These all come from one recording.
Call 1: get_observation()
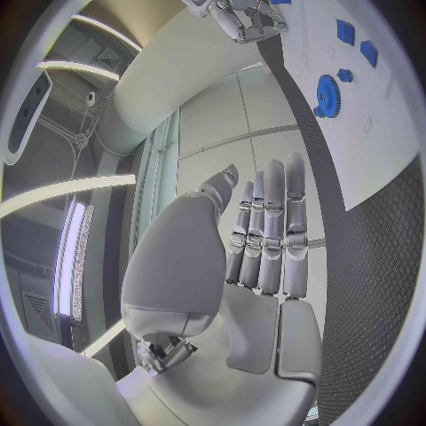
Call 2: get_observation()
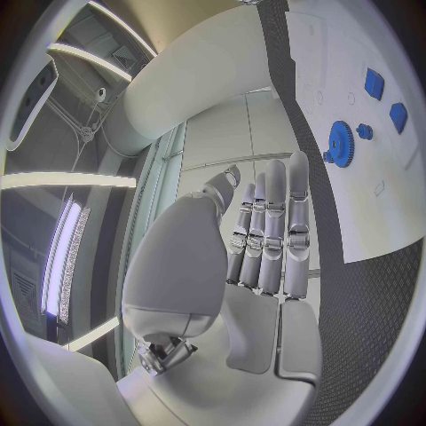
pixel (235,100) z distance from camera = 1.55 m
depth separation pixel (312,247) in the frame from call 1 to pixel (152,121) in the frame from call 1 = 0.53 m
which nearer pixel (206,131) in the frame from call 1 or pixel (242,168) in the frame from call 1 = Pixel (242,168) in the frame from call 1
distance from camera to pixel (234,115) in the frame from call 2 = 1.50 m
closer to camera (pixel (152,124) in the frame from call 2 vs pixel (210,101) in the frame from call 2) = Pixel (210,101) in the frame from call 2
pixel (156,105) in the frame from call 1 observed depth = 1.16 m
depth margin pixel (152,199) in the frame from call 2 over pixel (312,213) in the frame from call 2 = 1.00 m
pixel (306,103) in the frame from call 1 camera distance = 0.20 m
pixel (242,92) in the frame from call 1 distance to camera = 1.28 m
